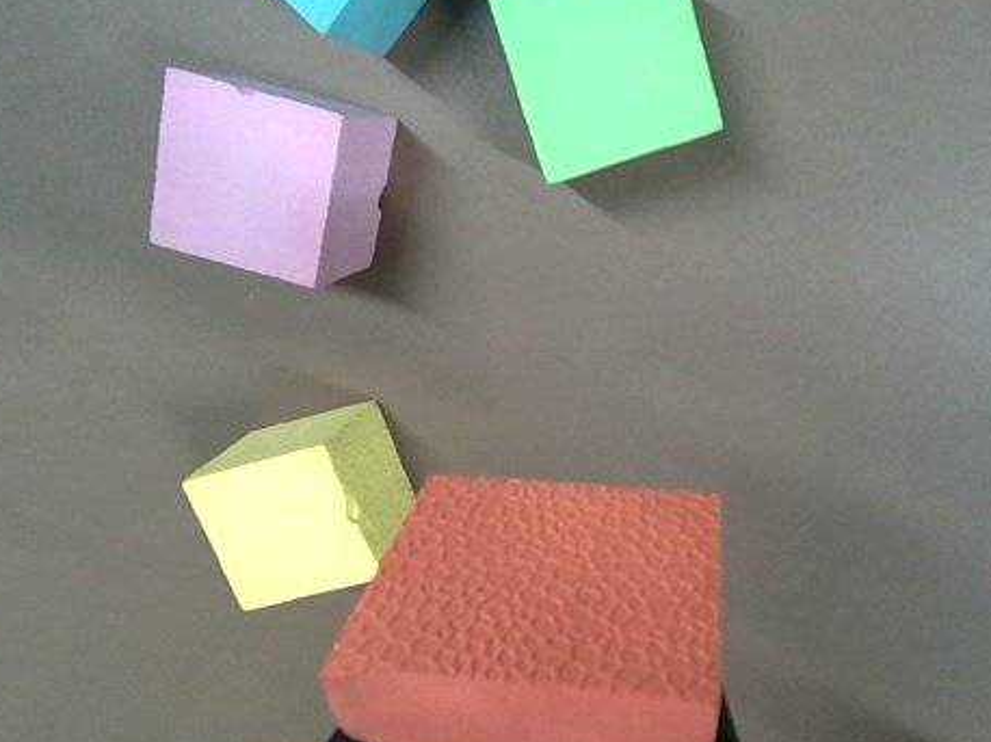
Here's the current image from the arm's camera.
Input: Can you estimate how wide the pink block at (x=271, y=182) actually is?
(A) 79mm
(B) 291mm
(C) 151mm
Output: (A) 79mm
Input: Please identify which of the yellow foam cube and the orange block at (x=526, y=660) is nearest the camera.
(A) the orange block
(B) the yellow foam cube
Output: (A) the orange block
